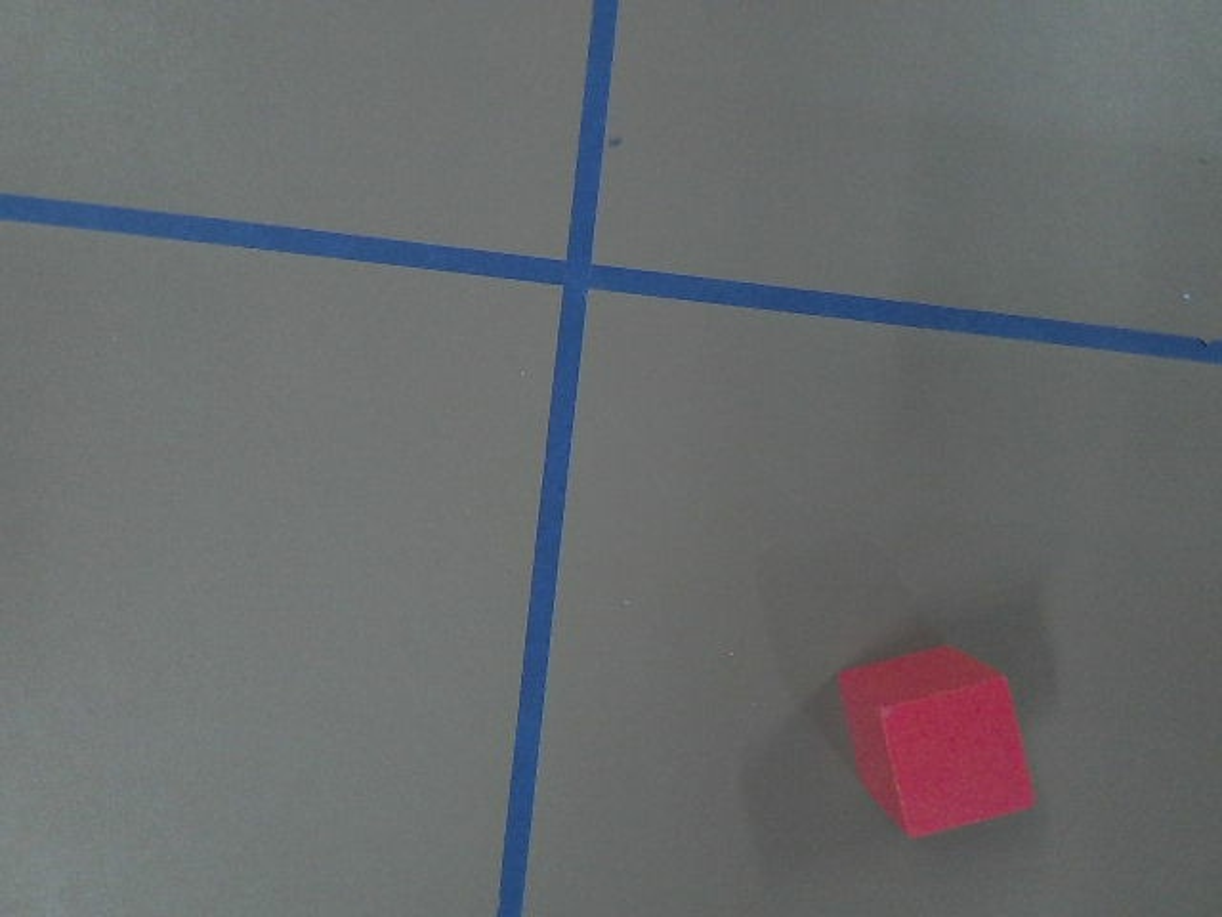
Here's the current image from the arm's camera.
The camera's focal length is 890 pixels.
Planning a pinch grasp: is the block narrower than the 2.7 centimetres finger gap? No.
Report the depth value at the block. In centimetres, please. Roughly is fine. 32 centimetres.
